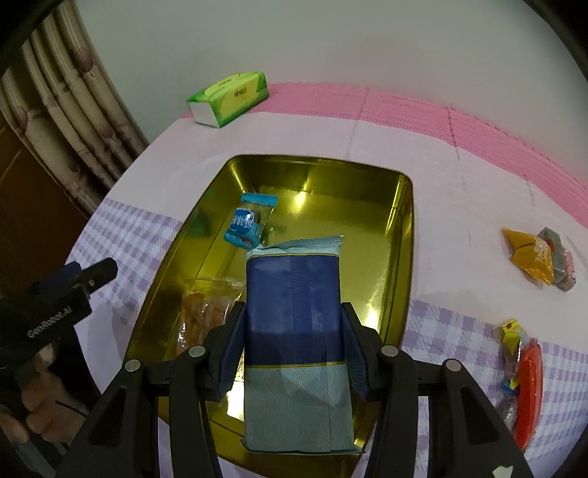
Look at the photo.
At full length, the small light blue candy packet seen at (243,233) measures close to 53 millimeters.
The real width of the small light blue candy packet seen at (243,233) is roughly 30 millimeters.
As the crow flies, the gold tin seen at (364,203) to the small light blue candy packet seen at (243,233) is 118 millimeters.
